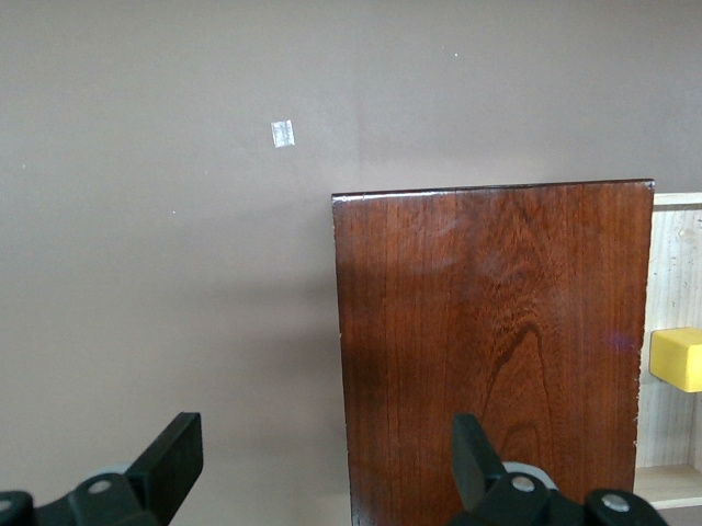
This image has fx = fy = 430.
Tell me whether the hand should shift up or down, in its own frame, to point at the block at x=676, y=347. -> down
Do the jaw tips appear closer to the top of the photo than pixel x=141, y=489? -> yes
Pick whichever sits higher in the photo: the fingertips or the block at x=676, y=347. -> the block at x=676, y=347
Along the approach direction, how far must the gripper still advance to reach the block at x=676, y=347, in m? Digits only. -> 0.26
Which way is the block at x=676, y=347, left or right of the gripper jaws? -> right
